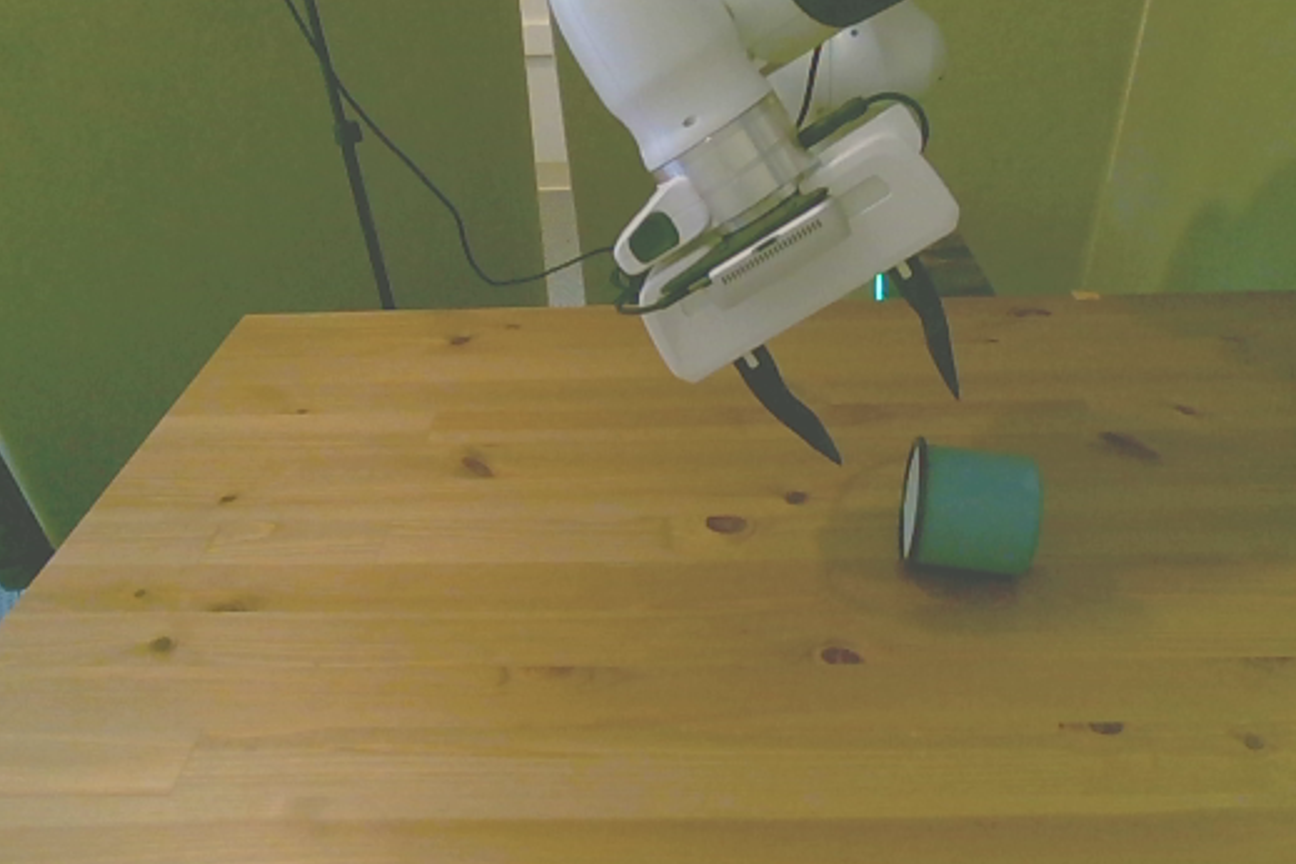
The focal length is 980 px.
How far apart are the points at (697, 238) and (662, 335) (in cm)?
6.6
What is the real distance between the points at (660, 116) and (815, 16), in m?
0.106
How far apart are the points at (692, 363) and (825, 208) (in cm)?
12.5
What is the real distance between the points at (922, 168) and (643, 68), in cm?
16.9
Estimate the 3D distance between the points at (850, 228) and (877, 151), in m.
0.047
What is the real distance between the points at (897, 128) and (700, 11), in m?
0.133
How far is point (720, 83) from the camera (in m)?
0.540
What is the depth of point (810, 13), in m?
0.553
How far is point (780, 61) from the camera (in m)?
0.603
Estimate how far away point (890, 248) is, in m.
0.579
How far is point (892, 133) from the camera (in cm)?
55.7
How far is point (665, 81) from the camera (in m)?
0.534
